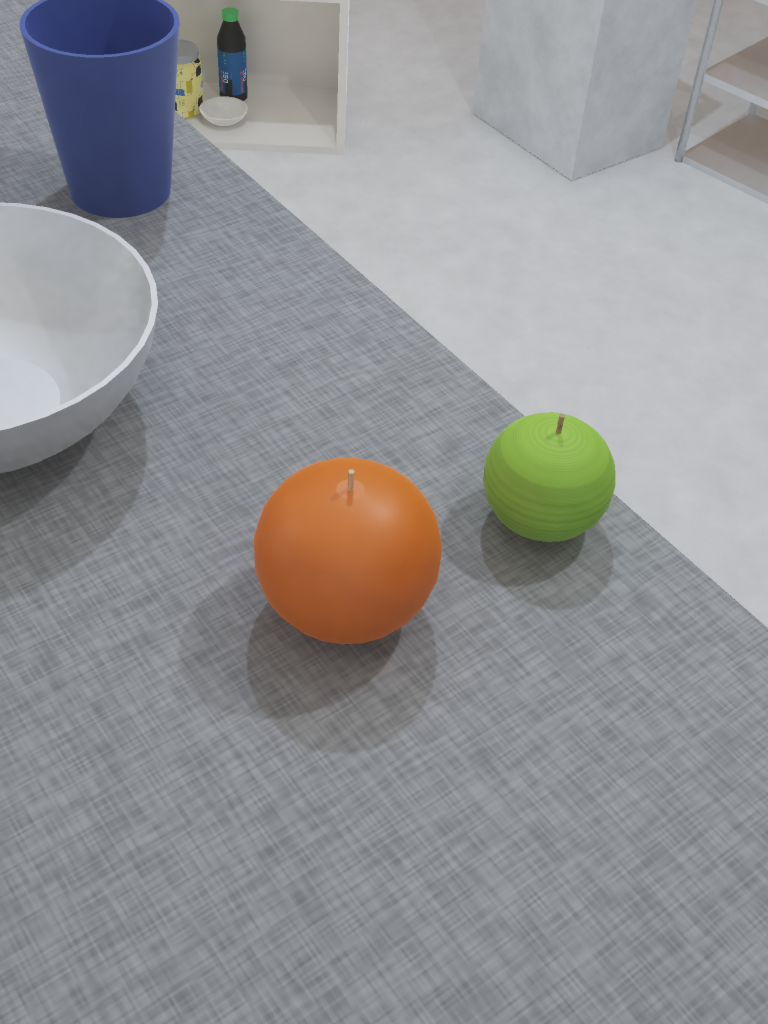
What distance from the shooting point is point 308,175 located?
2.10 metres

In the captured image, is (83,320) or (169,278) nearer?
(83,320)

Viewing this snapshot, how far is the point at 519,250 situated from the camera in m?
1.98

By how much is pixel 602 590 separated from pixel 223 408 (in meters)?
0.22

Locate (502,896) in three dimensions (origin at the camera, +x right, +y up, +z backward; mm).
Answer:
(45, -145, -451)

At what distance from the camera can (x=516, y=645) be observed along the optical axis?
1.750 feet

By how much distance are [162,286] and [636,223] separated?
1503 mm

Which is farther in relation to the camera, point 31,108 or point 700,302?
point 700,302

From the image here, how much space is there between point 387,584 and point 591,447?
12.7 cm

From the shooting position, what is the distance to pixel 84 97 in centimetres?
68.1

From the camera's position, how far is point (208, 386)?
643 millimetres

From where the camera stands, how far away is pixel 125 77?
67.5 cm

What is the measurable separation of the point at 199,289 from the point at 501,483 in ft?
0.83

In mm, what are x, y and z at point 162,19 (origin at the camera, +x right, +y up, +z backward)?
(-133, 295, -717)

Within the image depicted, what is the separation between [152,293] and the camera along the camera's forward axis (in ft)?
1.94

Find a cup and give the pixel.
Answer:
(108, 97)

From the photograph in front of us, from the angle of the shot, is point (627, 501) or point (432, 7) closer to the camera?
point (627, 501)

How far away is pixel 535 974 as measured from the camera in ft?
1.41
